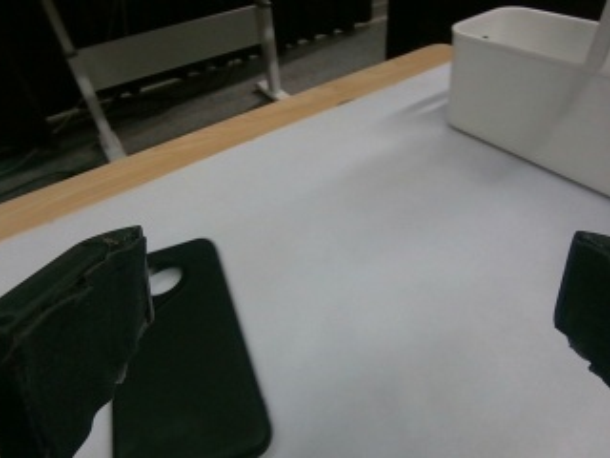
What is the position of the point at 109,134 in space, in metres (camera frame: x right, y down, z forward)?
(-0.756, -0.366, 1.617)

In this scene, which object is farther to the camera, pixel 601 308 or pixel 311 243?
pixel 311 243

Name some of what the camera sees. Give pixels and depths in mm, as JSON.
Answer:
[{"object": "black case", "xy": [191, 380], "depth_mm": 226}, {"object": "white bin", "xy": [597, 105], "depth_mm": 293}]

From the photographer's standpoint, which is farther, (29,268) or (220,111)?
(220,111)

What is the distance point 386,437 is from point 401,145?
0.275 m

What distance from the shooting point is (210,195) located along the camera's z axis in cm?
36.6

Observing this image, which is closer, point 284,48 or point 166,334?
point 166,334

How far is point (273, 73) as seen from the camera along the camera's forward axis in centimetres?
184.4

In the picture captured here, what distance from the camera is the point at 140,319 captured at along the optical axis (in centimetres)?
8.3

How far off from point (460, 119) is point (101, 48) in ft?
4.899

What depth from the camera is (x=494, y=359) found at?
23.2 cm

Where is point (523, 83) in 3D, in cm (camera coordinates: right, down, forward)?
(17.7, -11.9, 33.1)

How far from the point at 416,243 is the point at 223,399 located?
17.1 centimetres

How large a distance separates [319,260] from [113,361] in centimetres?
22.8

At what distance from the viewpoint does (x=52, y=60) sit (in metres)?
1.716

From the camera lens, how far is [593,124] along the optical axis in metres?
0.302

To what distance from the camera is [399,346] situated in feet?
0.796

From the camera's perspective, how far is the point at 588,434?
7.83 inches
